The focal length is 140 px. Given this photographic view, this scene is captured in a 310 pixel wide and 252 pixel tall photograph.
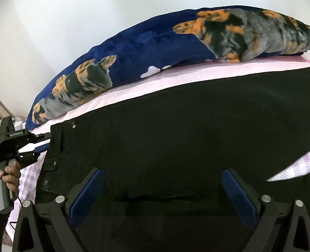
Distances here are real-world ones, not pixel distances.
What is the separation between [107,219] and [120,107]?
200 mm

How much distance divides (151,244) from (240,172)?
127 millimetres

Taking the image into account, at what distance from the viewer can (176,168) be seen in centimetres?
15.5

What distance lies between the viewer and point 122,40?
25.8cm

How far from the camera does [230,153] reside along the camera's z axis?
14.4 cm

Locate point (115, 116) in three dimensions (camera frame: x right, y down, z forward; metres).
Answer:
(-0.073, -0.018, 0.255)

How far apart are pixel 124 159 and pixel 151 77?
207mm

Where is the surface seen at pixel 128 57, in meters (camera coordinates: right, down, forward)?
(-0.056, -0.143, 0.266)

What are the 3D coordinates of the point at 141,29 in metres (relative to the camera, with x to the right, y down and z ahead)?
(-0.031, -0.200, 0.243)

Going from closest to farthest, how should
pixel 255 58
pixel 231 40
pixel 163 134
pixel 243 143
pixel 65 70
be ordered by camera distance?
pixel 243 143
pixel 163 134
pixel 231 40
pixel 255 58
pixel 65 70

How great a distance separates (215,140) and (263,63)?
0.858 ft

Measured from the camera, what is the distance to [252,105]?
173mm

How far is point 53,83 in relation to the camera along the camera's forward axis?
32.8 centimetres

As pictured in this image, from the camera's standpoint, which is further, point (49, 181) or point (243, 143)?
point (49, 181)

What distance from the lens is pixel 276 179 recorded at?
108 mm

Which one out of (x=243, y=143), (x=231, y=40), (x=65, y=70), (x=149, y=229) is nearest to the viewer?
(x=149, y=229)

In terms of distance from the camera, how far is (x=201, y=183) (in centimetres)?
13.5

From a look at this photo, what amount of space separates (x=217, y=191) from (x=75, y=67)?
15.55 inches

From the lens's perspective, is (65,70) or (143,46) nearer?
(143,46)

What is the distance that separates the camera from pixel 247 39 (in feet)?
0.684

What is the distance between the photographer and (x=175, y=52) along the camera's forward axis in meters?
0.254

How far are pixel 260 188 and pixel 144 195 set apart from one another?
132mm
